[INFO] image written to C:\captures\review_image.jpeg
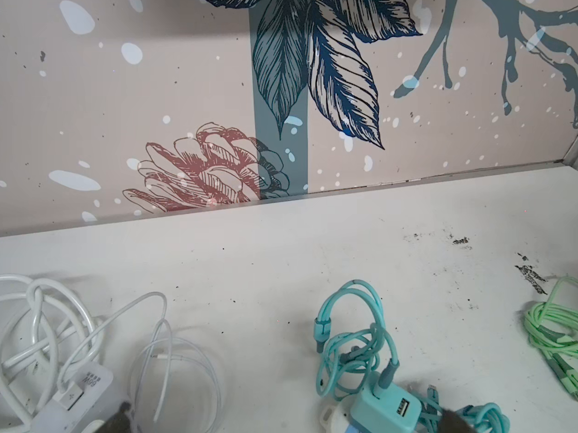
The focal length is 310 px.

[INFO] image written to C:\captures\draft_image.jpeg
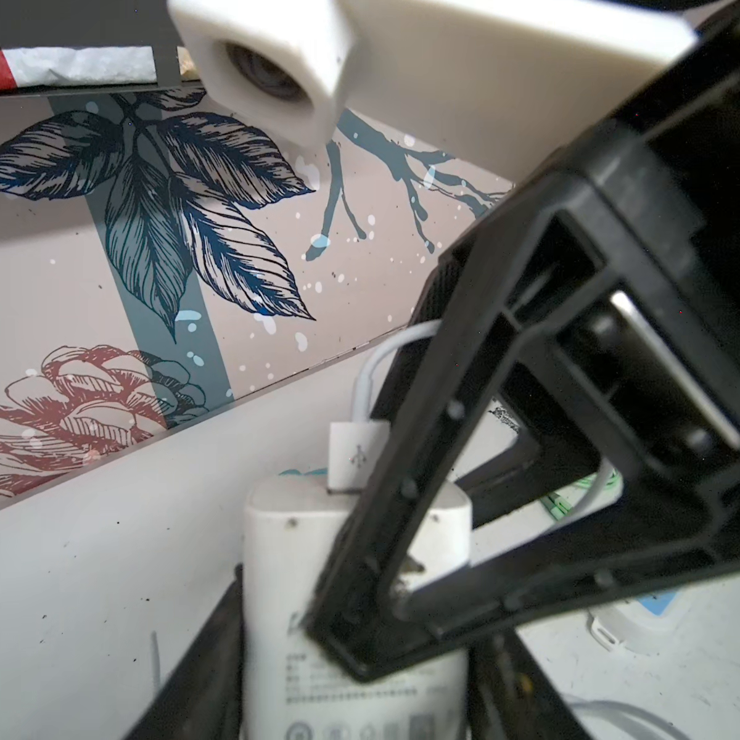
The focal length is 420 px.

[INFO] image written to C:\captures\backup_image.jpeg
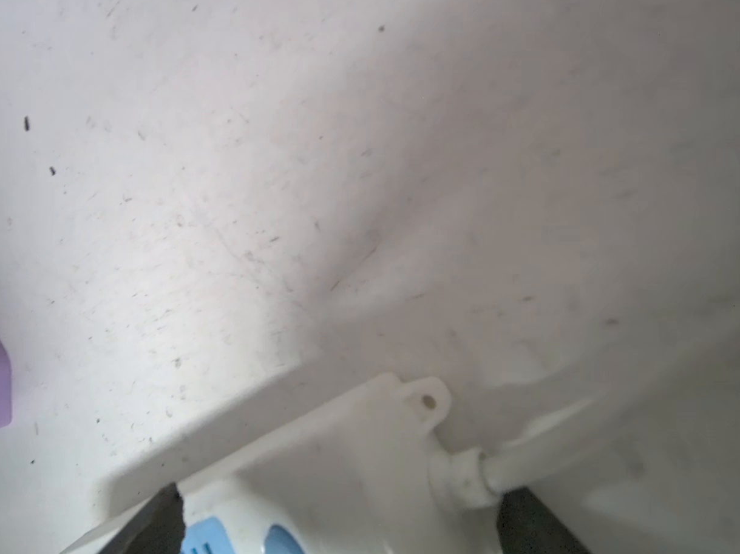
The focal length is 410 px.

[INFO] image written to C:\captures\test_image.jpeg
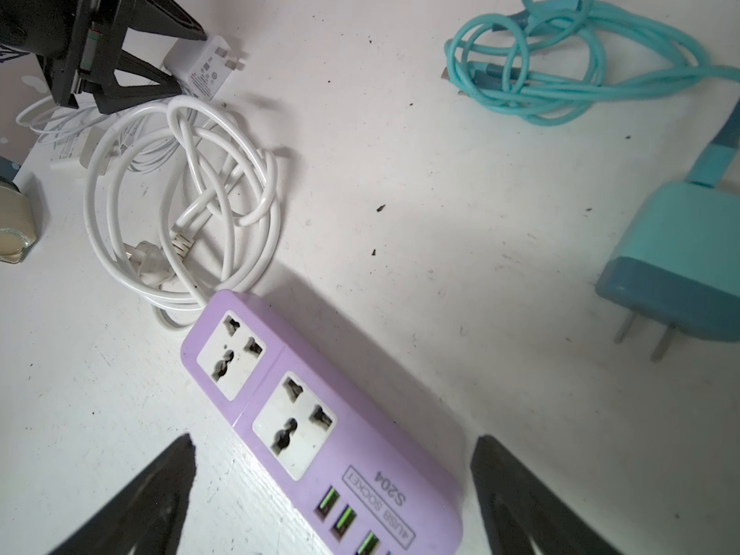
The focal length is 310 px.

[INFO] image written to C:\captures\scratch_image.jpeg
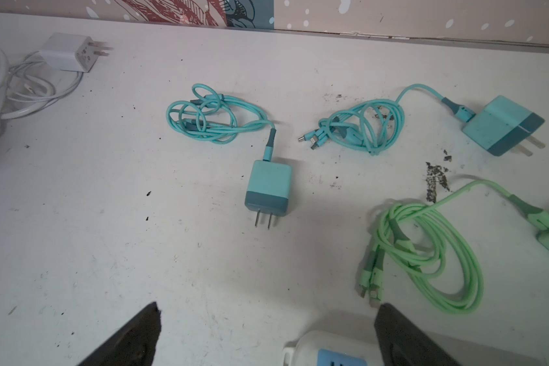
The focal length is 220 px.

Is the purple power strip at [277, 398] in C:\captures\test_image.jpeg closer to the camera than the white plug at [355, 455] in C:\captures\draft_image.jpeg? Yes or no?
No.
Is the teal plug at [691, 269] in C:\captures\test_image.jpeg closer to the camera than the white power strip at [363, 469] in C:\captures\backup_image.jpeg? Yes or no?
No.
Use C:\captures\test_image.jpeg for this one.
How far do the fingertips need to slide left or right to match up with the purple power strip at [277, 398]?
1 inch left.
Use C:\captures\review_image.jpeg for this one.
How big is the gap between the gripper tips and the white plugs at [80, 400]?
~7 inches.
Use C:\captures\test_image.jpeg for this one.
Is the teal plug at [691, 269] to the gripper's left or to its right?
Right.
